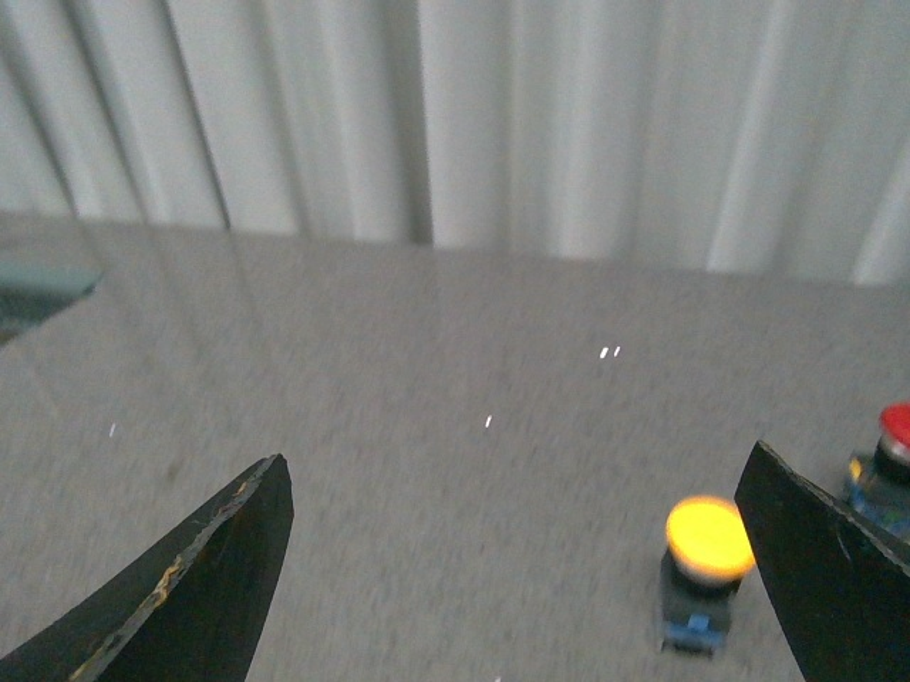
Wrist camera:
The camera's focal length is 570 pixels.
[INFO] TCP approach distance the red cap seen at (896, 428): 140 mm
[INFO] the red cap seen at (896, 428) left-right offset from the jaws: 207 mm to the right
